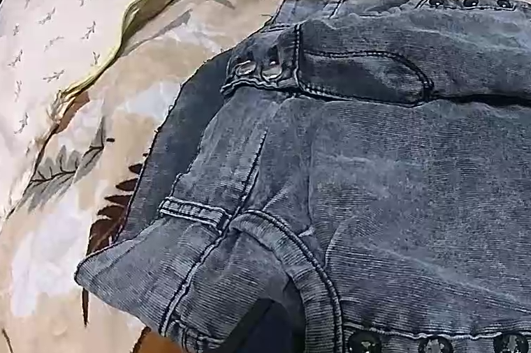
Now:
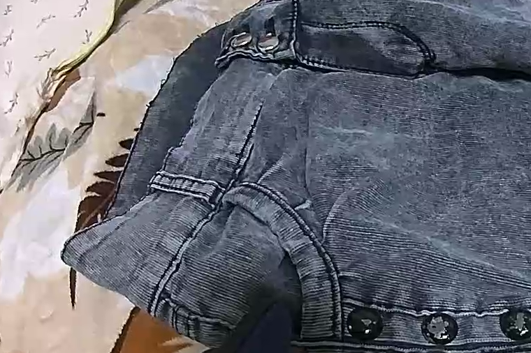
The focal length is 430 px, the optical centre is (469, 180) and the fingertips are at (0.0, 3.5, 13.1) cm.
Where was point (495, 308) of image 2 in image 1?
[489, 330]
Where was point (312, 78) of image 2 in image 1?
[315, 106]
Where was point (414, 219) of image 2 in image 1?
[412, 245]
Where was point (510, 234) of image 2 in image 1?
[505, 259]
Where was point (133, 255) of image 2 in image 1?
[143, 278]
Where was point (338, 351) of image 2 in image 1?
out of view
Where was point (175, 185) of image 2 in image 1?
[183, 211]
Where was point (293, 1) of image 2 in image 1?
[296, 30]
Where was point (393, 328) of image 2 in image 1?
[391, 349]
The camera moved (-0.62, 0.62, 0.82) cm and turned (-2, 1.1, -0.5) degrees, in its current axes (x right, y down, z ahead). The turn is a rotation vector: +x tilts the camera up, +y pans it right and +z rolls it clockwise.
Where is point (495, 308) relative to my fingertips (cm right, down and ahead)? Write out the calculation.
Same point in image 1: (489, 330)
Lens distortion: small
With the camera's turn undone = (489, 330) rotated by (2, -1.1, 0.5) degrees = (479, 313)
Disparity in x = 479 - 495 = -16 px
Pixels from centre = 479 - 469 = 10 px
Depth = (focal length * move right - pixels from centre * move ahead) / disparity = (430 * (-0.62) - 10 * 0.82) / (-16) = (-266.6 - 8.2) / (-16) = -274.8 / (-16) = 17.2 cm
Right of the camera ~ 1.1 cm
Down from the camera ~ 5.3 cm
Offset = (right, down, depth) - fingertips = (1.1, 5.3, 17.2) - (0.0, 3.5, 13.1) = (1.1, 1.8, 4.1) cm
If I closed now, would that point be between the fingertips? no
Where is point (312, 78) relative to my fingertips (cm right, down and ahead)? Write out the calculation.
Same point in image 1: (315, 106)
Lens distortion: too large to triangulate
Depth by eye ~ 24.5 cm
Right of the camera ~ -9.6 cm
Down from the camera ~ -6.2 cm
Offset = (right, down, depth) - fingertips = (-9.6, -6.2, 24.5) - (0.0, 3.5, 13.1) = (-9.6, -9.7, 11.4) cm
If I closed now, would that point be between the fingertips? no
